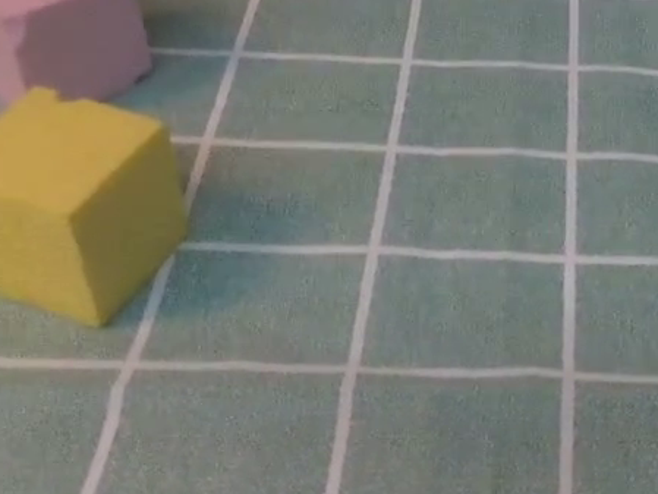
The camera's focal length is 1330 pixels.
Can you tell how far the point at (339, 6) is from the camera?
Approx. 406 mm.
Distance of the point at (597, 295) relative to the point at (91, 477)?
Approx. 118 mm.
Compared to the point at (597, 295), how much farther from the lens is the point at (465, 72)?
Approx. 68 mm.
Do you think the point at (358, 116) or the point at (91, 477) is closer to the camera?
The point at (91, 477).
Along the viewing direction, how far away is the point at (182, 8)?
Approx. 411 mm.
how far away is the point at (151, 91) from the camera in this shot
Approx. 381 mm.
